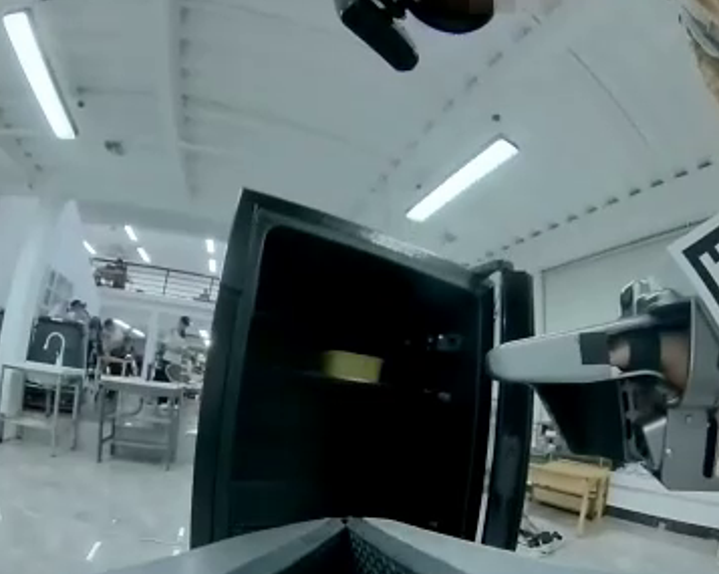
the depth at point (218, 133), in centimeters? 257.0
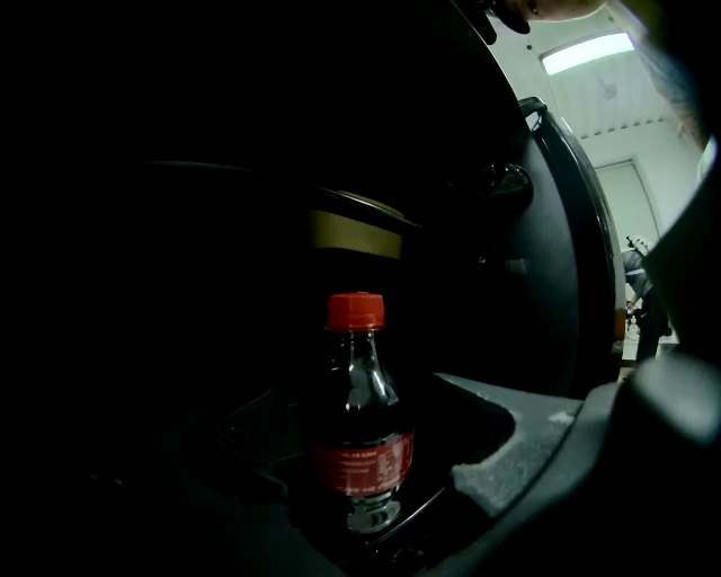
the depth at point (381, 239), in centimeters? 16.1
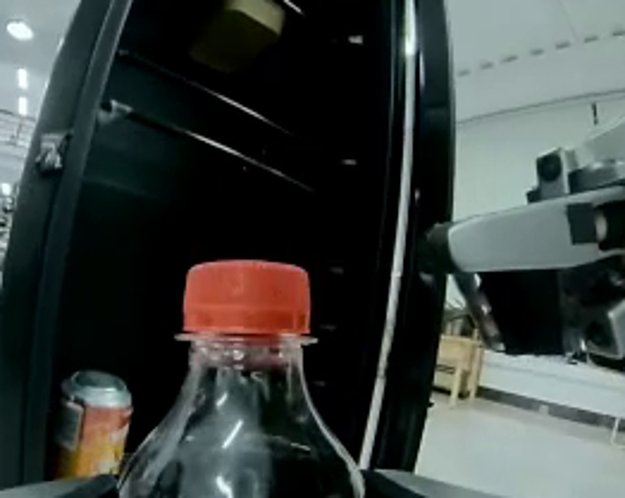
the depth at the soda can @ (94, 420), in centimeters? 21.7
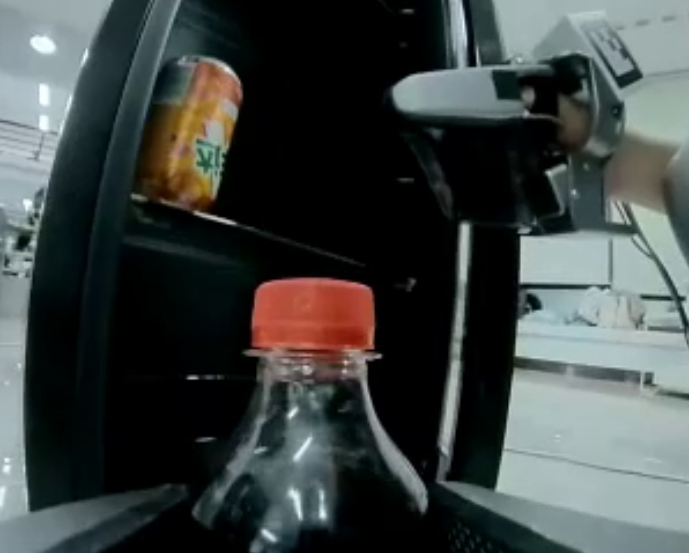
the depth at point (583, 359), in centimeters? 243.3
